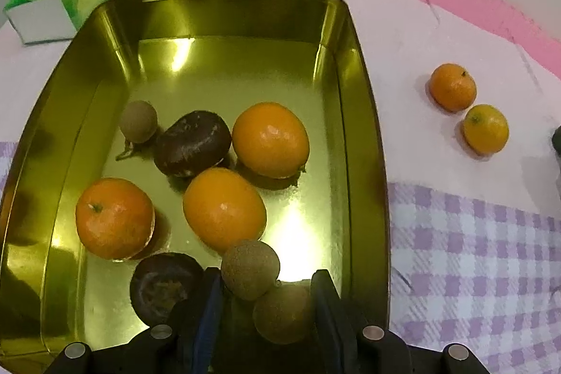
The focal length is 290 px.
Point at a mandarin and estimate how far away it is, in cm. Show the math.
Location: (223, 209)
Opposite edges: (187, 222), (258, 193)
Size in the image = √((258 − 187)² + (222 − 193)²) = 77 px
Real size ≈ 3.4 cm
Distance from the camera = focal length × real size / size in the image = 290 × 3.4 / 77 = 12.8 cm
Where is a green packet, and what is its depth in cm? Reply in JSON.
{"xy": [51, 7], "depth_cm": 16.3}
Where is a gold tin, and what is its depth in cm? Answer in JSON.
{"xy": [223, 50], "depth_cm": 19.1}
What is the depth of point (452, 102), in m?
0.174
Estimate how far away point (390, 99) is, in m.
0.185
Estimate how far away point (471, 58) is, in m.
0.213
